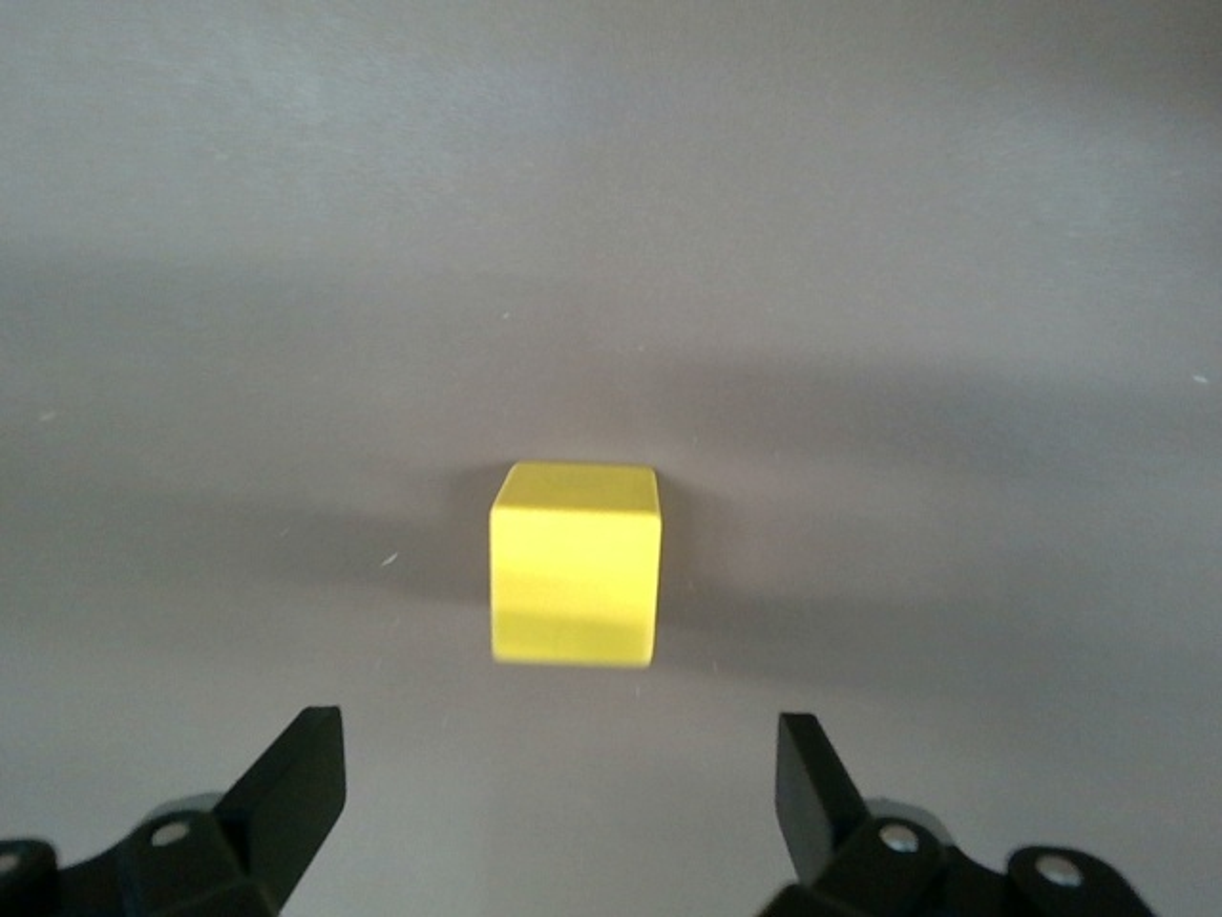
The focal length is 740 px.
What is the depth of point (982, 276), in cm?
23.5
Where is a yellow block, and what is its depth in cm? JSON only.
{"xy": [575, 526], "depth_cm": 21.3}
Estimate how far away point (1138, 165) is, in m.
0.224
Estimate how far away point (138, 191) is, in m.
0.238
